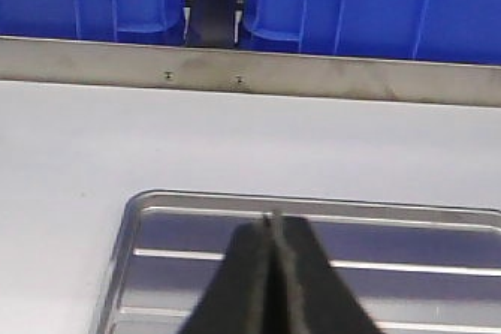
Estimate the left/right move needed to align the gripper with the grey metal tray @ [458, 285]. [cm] right: 10.3 cm
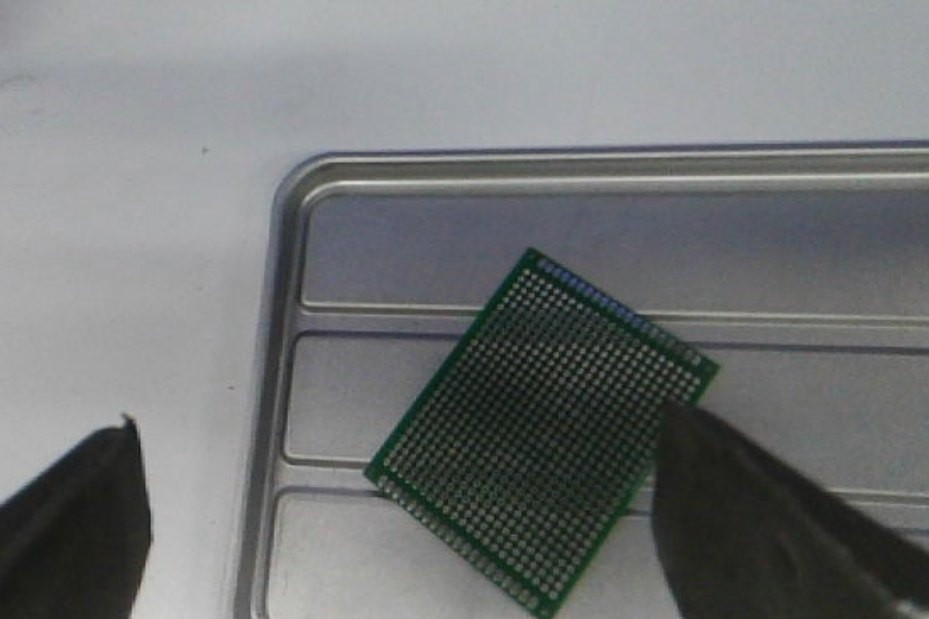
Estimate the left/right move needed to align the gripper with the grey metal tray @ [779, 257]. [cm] right: 10.5 cm
